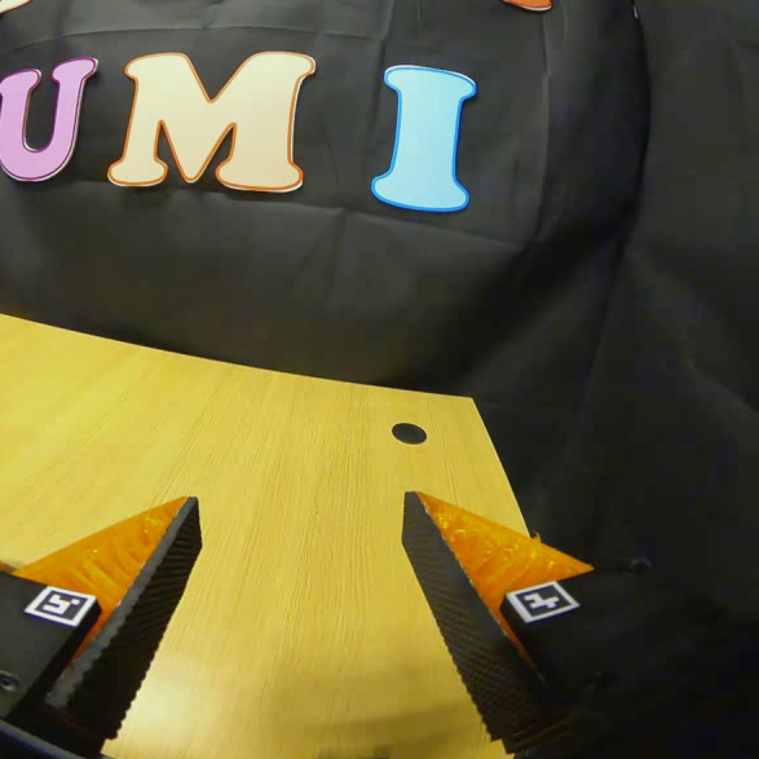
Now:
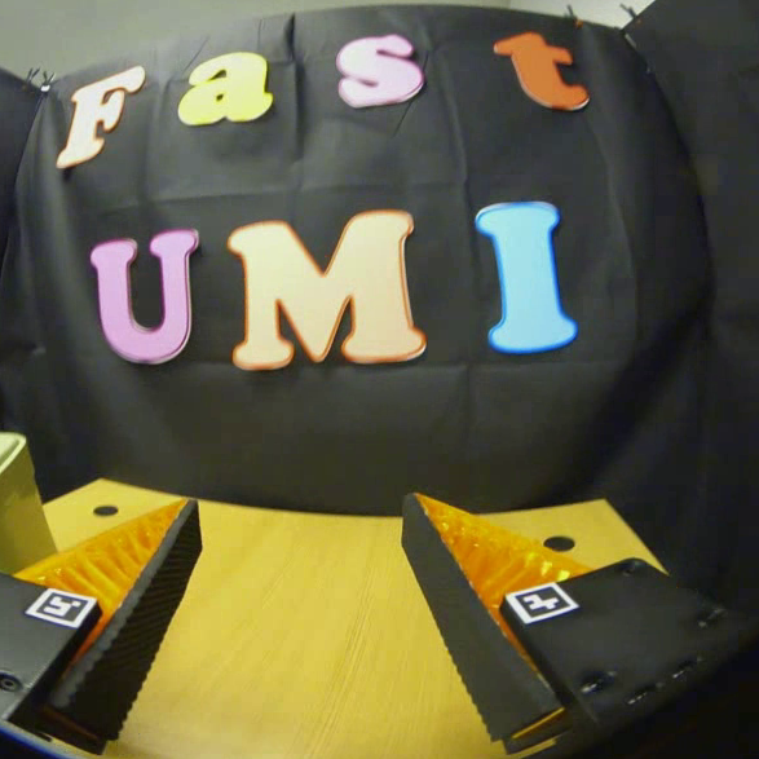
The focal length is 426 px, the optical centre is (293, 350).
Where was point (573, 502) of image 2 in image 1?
[437, 393]
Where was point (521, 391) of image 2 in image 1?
[397, 248]
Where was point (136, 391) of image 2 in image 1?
[17, 210]
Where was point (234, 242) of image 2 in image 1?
[131, 68]
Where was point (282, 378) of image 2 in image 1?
[154, 199]
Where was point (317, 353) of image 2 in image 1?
[190, 175]
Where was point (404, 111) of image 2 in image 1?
out of view
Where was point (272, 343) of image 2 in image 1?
[147, 162]
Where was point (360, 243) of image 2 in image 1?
[255, 77]
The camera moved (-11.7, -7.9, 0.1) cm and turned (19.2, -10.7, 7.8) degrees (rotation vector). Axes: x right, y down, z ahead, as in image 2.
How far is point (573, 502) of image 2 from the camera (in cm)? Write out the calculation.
Same point in image 1: (437, 393)
Lens distortion: too large to triangulate
Depth: about 66.2 cm
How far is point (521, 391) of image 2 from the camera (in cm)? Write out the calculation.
Same point in image 1: (397, 248)
Lens distortion: too large to triangulate
Depth: about 67.2 cm
